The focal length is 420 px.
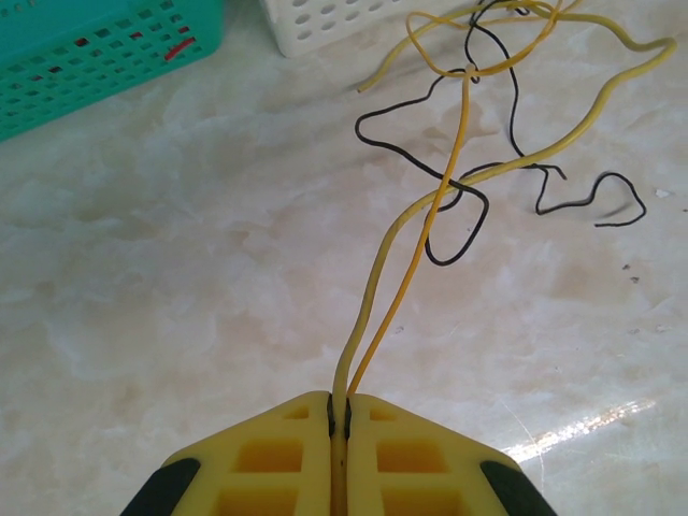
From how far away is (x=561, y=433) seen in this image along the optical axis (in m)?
0.239

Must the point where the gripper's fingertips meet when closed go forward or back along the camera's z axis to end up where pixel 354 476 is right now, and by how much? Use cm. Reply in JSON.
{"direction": "back", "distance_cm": 3.3}

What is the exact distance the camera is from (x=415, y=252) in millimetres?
248

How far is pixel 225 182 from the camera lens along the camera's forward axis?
25.7 centimetres

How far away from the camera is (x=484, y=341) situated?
0.804ft

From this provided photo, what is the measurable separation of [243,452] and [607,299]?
0.249 meters

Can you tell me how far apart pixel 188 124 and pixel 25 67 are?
87 millimetres

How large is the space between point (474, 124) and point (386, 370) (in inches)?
6.21

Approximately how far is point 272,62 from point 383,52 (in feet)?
0.229

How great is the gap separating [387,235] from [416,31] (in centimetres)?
13.5

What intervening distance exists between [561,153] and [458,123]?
0.214ft

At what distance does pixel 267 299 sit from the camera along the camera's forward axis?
25.0 cm

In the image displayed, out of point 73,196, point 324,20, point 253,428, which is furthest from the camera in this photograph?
point 73,196

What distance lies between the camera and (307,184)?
0.841 ft

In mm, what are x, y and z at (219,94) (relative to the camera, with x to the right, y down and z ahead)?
(-73, -105, 263)

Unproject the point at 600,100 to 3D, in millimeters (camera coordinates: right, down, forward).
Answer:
(162, -99, 257)

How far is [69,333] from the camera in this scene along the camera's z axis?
0.250 m

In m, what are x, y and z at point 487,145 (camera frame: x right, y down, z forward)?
(0.092, -0.071, 0.257)

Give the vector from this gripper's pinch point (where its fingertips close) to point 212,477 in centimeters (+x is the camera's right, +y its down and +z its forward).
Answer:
(-1.9, -0.3, -3.4)

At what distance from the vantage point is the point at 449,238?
0.252 m

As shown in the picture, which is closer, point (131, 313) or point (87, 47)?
point (87, 47)

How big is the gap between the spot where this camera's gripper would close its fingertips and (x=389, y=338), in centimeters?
15.6

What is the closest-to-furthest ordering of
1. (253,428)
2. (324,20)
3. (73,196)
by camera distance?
(253,428) < (324,20) < (73,196)

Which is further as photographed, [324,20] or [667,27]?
[667,27]

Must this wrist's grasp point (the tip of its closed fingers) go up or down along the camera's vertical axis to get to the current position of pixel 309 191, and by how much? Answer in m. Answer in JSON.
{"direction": "up", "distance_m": 0.076}

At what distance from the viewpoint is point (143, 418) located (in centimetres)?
24.4
